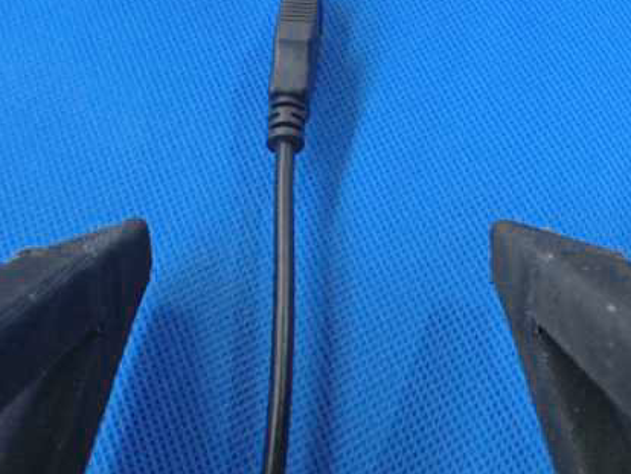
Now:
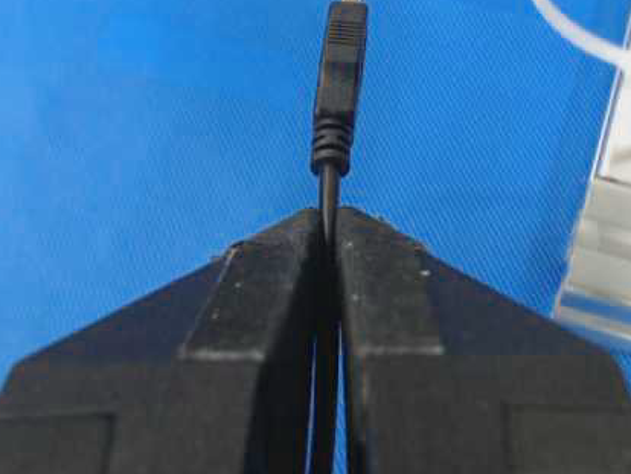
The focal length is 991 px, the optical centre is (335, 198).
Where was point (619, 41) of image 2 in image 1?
out of view
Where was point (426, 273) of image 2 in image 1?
on the gripper
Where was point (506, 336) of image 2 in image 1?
on the gripper
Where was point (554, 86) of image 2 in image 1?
out of view
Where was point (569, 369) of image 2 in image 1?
on the gripper
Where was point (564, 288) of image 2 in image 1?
out of view
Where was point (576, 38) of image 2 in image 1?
out of view
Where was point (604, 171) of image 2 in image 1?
out of view
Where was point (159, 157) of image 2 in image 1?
out of view
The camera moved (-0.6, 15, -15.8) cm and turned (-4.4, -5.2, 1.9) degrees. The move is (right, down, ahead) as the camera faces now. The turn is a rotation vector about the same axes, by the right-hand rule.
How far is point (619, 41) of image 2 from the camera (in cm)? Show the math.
Match in image 1: out of view, so can't triangulate
Depth ≈ 27.9 cm
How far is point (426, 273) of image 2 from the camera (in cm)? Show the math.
Match in image 1: it moves with the camera, so can't triangulate
Depth ≈ 11.2 cm
